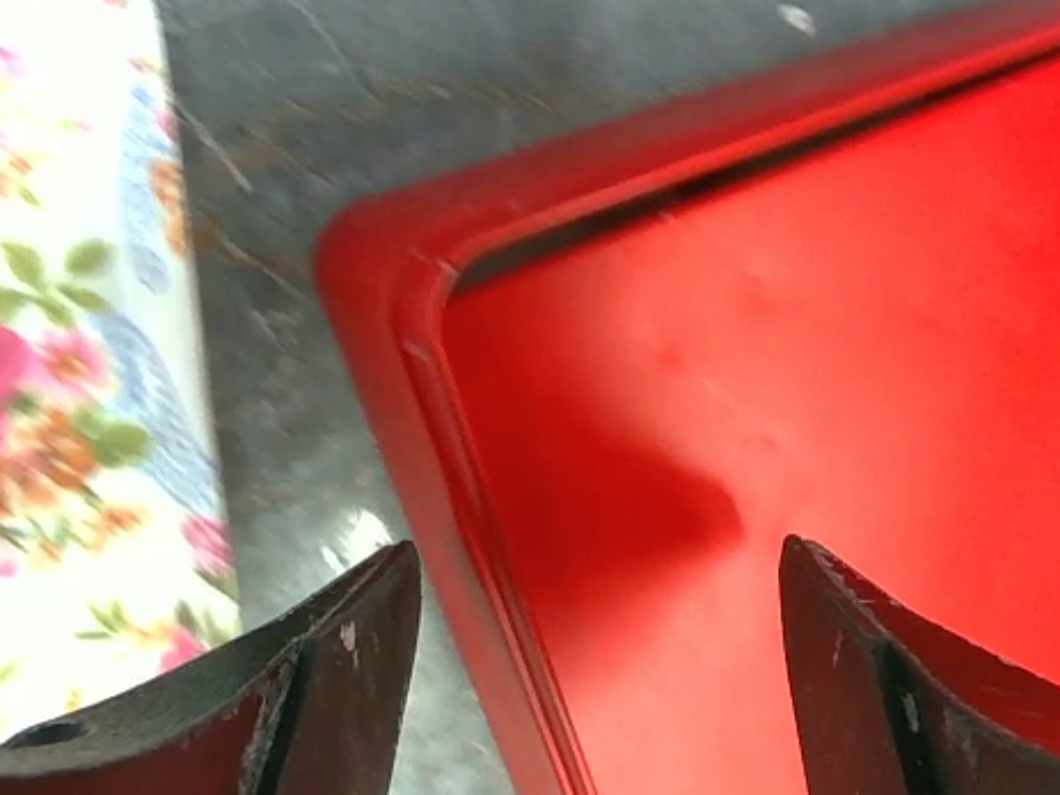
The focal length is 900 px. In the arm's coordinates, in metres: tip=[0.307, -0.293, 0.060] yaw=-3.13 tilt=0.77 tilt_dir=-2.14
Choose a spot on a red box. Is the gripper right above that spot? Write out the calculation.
Red box: at (894, 253)
Where the gripper would land: (598, 564)
Error right in the image: about 0.048 m
Error up in the image: about 0.050 m
Image right, in the arm's axes = (cos(yaw), sin(yaw)) = (cos(-3.13), sin(-3.13)) = (-1.000, -0.012)
Image up, in the arm's axes = (-sin(yaw), cos(yaw)) = (0.012, -1.000)
Move = error right * image right + error up * image up = 0.048 * (-1.000, -0.012) + 0.050 * (0.012, -1.000) = (-0.047, -0.051) m
New position = tip + move = (0.307, -0.293) + (-0.047, -0.051) = (0.260, -0.344) m
Distance to move = sqrt((-0.047)^2 + (-0.051)^2) = 0.069 m
Lined up (within 0.02 m)? 0.069 >= 0.02, so no
